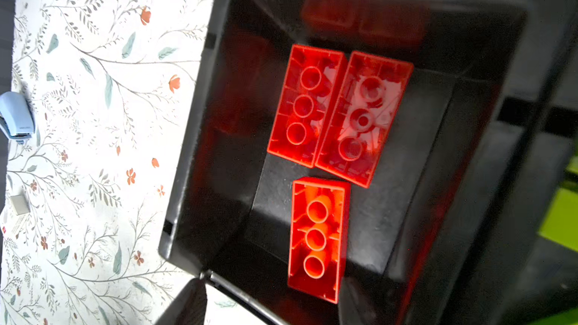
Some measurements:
in the frame, does the red lego at [320, 198] sit left or right of the small blue stapler?
Answer:
right
To be at the red lego at [320, 198], must the small blue stapler go farther from the camera or closer to it?
Answer:
closer
To reach the small blue stapler, which vertical direction in the picture must the red lego at [320, 198] travel?
Answer:
up
